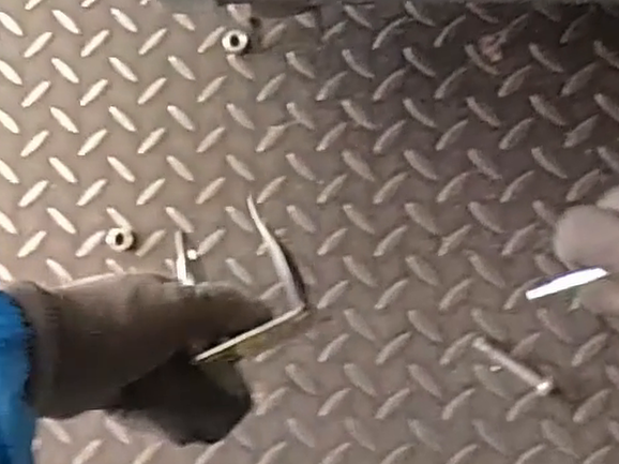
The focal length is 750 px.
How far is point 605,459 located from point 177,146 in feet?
1.270

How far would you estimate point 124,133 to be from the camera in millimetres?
580

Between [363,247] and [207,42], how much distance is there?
20.0 centimetres

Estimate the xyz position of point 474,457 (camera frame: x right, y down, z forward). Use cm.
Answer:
(11.9, 16.2, 54.4)

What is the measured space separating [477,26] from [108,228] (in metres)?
0.320

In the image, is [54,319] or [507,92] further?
[507,92]

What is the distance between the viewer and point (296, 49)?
22.42 inches

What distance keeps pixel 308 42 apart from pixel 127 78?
145 millimetres

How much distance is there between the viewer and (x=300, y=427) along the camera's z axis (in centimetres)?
55.5

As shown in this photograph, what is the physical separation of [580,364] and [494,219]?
120 mm

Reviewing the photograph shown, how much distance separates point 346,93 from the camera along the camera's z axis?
56.9 centimetres

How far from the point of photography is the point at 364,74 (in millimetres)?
569

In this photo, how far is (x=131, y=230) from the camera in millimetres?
571

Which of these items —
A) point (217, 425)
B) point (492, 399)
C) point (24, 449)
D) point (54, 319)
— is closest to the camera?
point (24, 449)

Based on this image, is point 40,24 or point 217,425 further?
point 40,24

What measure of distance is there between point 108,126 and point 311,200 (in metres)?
0.169

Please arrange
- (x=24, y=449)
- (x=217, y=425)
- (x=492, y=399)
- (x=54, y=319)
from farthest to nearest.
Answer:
(x=492, y=399)
(x=217, y=425)
(x=54, y=319)
(x=24, y=449)

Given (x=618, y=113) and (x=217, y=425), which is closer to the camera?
(x=217, y=425)

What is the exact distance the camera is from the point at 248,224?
1.872ft

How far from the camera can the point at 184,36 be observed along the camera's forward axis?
584mm

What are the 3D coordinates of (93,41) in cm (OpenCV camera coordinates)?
(-17.0, -15.0, 58.7)

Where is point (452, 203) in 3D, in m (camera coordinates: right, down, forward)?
(0.106, -0.022, 0.557)

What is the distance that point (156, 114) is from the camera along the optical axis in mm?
579
